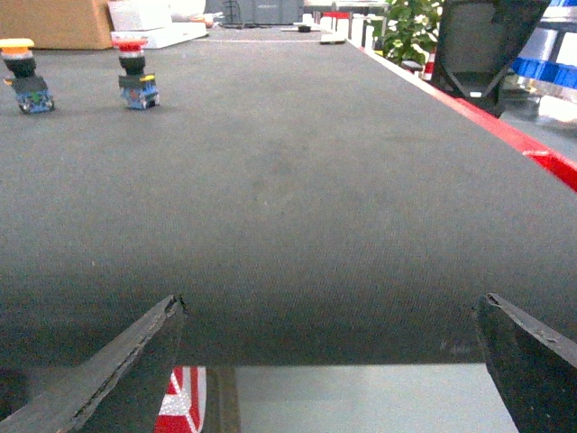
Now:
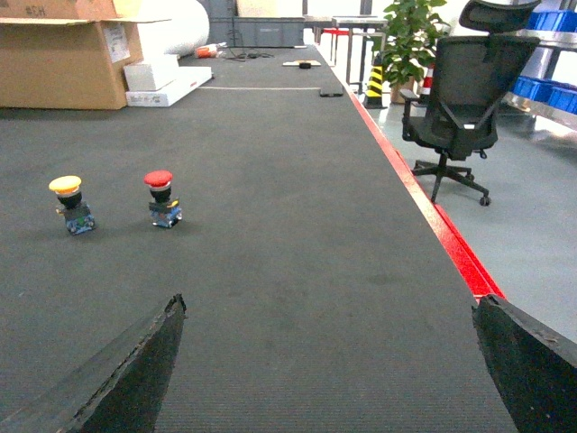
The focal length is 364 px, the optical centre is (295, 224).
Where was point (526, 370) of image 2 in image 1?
on the gripper
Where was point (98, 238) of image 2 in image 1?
[56, 116]
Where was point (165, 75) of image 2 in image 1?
[154, 21]
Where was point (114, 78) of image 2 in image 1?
[96, 12]
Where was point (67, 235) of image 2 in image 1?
[18, 114]
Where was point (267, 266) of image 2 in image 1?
[259, 132]
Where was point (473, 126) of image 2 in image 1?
[480, 94]
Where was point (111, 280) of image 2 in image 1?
[63, 140]
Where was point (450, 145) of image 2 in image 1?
hidden
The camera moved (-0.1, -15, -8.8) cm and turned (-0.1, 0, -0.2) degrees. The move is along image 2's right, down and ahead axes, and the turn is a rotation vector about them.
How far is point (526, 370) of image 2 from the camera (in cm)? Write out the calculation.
Match in image 1: it moves with the camera, so can't triangulate
Depth ≈ 8.2 cm
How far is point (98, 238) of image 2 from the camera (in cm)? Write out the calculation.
Match in image 1: (56, 116)
Lens distortion: small
Without the rotation = (56, 116) rotated by (0.1, 0, 0.2) degrees = (56, 114)
Shift in y = 114 − 238 = -124 px
Pixels from centre = 114 − 224 = -110 px
Depth = (focal length × move down − pixels from centre × move ahead) / shift = (364 × (-15) − (-110) × (-8.8)) / (-124) = (-5460 − 968) / (-124) = -6428 / (-124) = 51.8 cm
